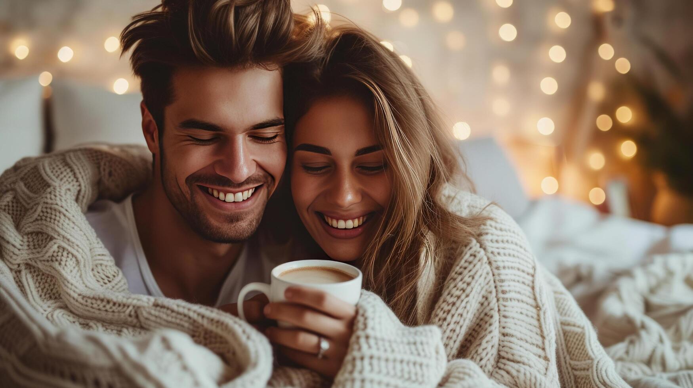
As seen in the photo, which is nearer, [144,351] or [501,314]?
[144,351]

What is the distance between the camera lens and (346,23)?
123cm

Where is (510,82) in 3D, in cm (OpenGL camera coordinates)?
(95, 65, -279)

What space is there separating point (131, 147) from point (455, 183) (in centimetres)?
91

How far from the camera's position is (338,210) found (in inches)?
41.8

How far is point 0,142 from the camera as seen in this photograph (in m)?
1.46

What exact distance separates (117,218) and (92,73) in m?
0.96

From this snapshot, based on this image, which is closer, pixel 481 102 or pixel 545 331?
pixel 545 331

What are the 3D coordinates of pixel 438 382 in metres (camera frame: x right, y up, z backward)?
(0.14, -0.29, -0.74)

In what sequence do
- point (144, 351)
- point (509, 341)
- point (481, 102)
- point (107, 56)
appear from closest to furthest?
point (144, 351) → point (509, 341) → point (107, 56) → point (481, 102)

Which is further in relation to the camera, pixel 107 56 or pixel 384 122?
pixel 107 56

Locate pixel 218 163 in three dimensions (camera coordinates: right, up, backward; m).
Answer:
(-0.29, 0.07, -1.07)

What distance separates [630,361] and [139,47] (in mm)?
1426

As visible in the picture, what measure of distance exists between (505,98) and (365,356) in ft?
7.92

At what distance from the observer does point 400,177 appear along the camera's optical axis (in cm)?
103

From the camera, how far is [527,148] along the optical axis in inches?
113

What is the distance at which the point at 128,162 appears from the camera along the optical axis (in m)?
1.29

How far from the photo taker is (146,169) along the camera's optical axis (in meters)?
1.36

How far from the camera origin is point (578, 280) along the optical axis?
5.37ft

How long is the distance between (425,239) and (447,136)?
30 cm

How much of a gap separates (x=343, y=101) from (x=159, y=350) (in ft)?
2.14

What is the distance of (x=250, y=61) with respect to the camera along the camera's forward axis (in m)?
1.07

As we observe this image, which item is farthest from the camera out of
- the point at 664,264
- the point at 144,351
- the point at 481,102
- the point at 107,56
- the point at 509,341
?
the point at 481,102
